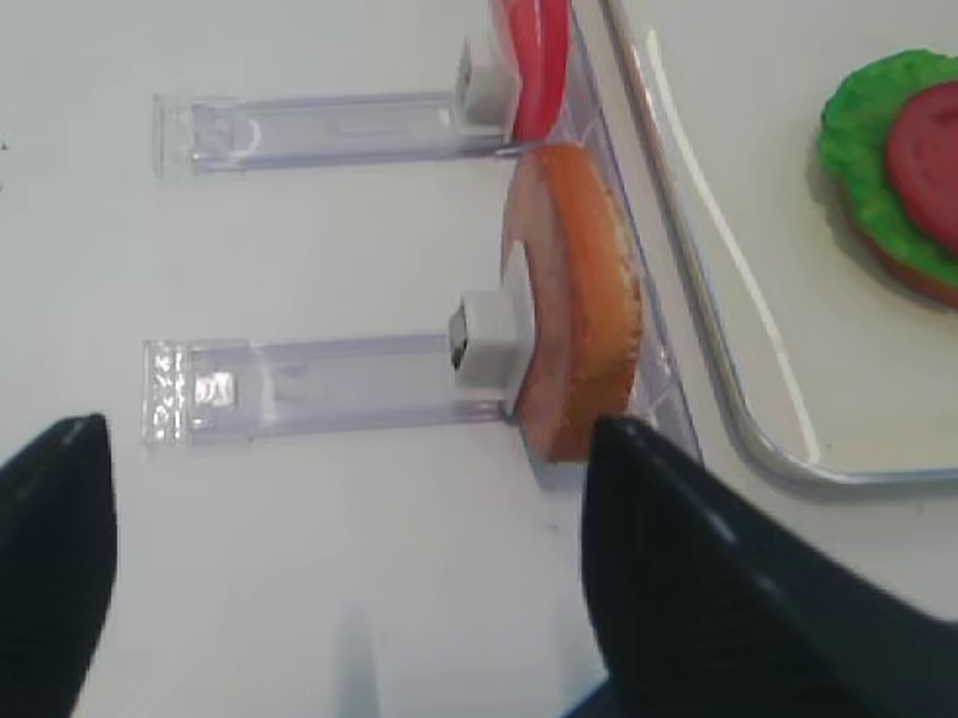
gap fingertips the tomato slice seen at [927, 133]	33.6 cm.
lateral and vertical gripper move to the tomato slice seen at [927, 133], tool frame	Right: 22.3 cm, then down: 2.9 cm.
